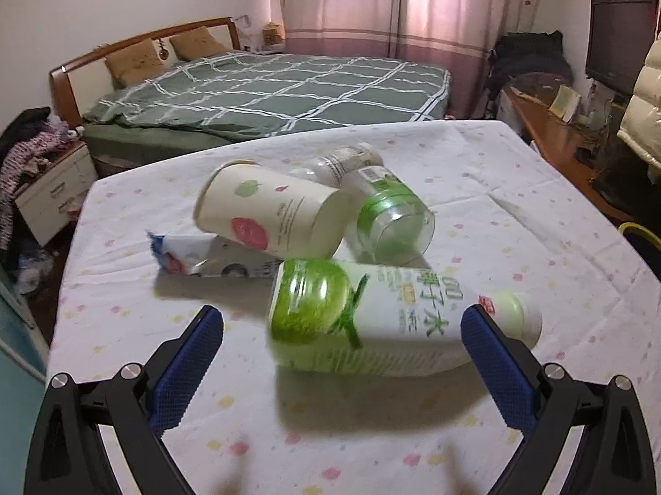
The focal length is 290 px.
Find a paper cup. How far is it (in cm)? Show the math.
Pixel: (262, 208)
Opposite edges: (260, 249), (285, 174)
Span in pixels = sqrt((285 - 260)**2 + (249 - 174)**2) = 79 px
Real span ~ 5.0 cm
Distance = focal length * real span / span in pixels = 290 * 5.0 / 79 = 18.4 cm
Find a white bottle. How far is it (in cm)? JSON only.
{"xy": [326, 169], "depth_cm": 23.7}
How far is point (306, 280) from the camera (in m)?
0.131
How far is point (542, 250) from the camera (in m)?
0.228
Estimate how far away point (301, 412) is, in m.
0.135
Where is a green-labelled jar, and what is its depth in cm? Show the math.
Pixel: (394, 226)
Opposite edges: (355, 220), (427, 208)
Span in pixels = sqrt((427 - 355)**2 + (220 - 208)**2) = 73 px
Real span ~ 5.1 cm
Distance = focal length * real span / span in pixels = 290 * 5.1 / 73 = 20.3 cm
